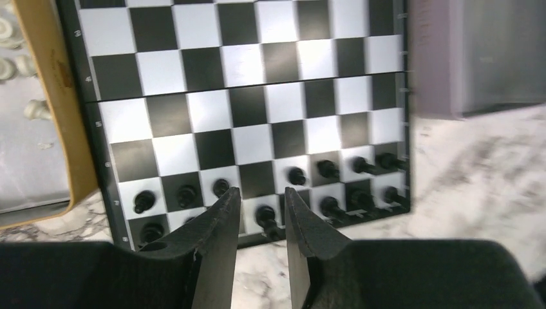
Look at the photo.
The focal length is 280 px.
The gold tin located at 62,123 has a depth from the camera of 18.0 centimeters.
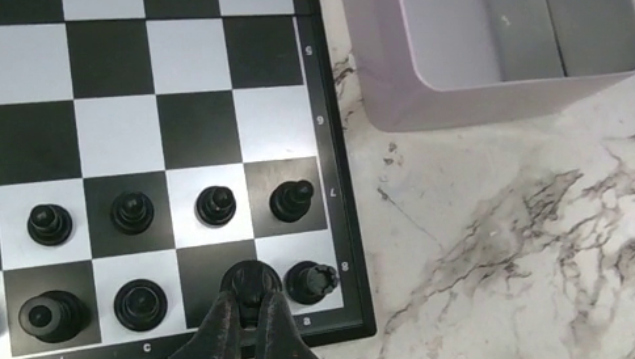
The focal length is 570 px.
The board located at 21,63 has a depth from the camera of 21.6 centimeters.
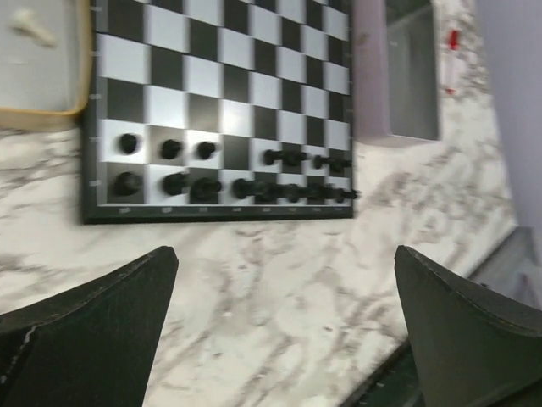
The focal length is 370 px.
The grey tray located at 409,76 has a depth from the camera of 50.5 centimeters.
